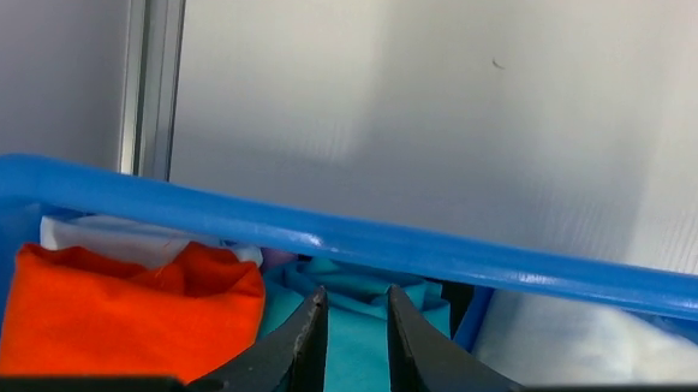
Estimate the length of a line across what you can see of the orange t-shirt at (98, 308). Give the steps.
True size ≈ 10.7 cm
Opposite edges: (7, 305), (261, 315)
Size in the image = √((261 - 7)² + (315 - 305)²) = 254 px
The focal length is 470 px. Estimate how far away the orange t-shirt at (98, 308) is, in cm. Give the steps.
Depth = focal length · true size / size in the image = 470 · 10.7 / 254 = 19.8 cm
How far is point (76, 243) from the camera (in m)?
0.21
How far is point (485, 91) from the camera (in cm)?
29.2
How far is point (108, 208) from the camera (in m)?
0.19
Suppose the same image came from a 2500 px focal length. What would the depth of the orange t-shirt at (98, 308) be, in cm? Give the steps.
Depth = focal length · true size / size in the image = 2500 · 10.7 / 254 = 105.3 cm
